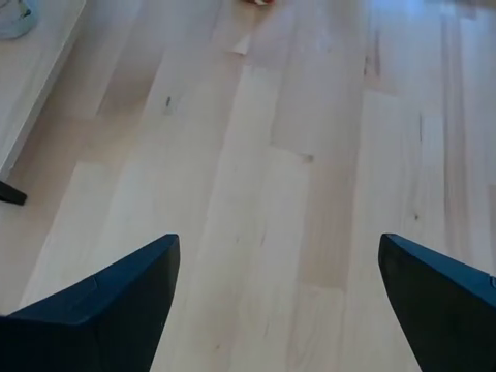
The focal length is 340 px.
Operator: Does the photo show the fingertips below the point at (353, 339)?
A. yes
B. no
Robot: B. no
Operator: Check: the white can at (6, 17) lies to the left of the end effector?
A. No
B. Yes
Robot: B. Yes
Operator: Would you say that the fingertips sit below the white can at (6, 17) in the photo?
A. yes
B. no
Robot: A. yes
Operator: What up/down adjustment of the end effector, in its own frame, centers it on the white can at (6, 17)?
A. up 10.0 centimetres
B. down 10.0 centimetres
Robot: A. up 10.0 centimetres
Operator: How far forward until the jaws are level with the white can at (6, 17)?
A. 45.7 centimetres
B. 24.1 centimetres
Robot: B. 24.1 centimetres
